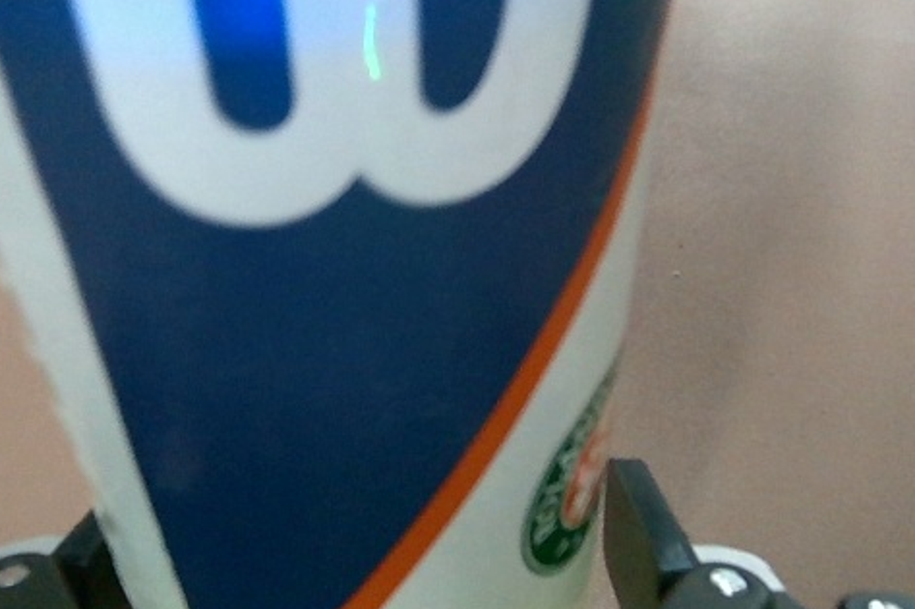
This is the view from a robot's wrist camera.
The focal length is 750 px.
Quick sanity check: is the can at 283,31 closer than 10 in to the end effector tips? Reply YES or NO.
YES
